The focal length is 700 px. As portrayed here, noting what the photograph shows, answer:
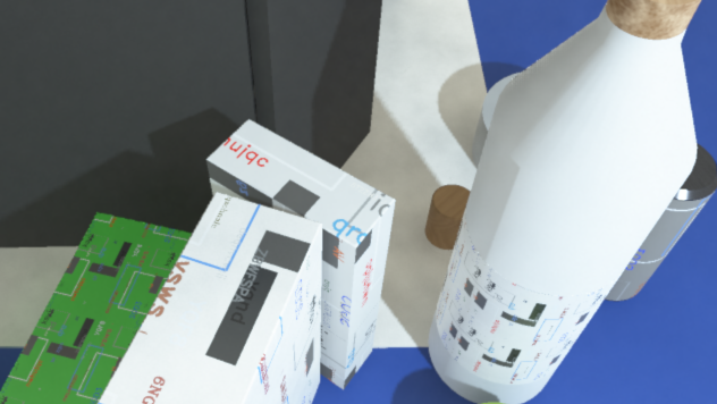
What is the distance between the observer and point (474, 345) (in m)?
0.433

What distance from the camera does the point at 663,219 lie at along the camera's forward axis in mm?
458

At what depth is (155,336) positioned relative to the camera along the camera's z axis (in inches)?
11.69

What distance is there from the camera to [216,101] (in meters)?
0.428

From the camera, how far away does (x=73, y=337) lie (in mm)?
392

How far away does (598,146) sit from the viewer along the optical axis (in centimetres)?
29.2

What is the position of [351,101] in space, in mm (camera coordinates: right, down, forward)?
(-6, -78, 552)

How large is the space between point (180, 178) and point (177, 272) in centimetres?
18.2

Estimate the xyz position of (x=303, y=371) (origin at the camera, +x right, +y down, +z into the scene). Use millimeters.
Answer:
(-32, 99, 409)

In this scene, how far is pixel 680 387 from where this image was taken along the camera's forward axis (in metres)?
0.507

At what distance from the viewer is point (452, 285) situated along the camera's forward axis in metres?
0.428

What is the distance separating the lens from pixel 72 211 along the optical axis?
0.508m

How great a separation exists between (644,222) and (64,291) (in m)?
0.317

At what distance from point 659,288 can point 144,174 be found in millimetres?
393

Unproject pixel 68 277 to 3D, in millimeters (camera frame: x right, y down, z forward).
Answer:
(-175, 46, 415)
